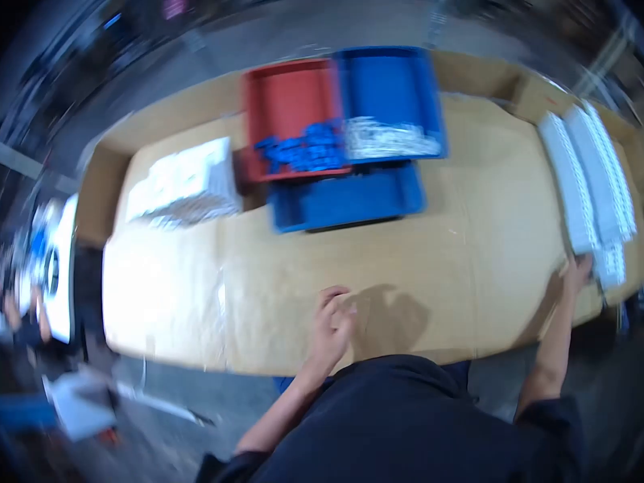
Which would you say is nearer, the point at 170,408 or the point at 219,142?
the point at 219,142

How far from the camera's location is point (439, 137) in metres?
0.506

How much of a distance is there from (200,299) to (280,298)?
0.759 feet

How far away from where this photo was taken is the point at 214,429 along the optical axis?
44.02 inches

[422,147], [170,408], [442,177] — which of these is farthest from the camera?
[170,408]

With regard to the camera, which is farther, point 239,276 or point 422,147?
point 239,276

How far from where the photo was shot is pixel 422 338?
483 millimetres

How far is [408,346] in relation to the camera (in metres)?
0.483

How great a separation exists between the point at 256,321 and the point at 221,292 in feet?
0.391

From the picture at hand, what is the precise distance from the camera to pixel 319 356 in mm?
413

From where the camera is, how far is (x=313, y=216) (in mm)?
586

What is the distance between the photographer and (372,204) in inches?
22.56

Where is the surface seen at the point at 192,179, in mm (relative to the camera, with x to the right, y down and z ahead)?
(-282, -136, 478)

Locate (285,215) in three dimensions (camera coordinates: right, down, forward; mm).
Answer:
(-87, -62, 594)

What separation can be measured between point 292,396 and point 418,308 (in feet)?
1.054

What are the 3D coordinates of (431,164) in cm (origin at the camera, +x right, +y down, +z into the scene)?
(27.8, -20.0, 57.0)

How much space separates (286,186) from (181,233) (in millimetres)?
348

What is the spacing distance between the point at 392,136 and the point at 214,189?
0.424 metres

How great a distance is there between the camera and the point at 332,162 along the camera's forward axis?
567 mm

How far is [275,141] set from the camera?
56.0 cm

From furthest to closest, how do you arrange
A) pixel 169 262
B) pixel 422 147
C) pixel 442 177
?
pixel 169 262, pixel 442 177, pixel 422 147

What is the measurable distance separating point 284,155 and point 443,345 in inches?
22.52

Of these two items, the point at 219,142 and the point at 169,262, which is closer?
the point at 219,142
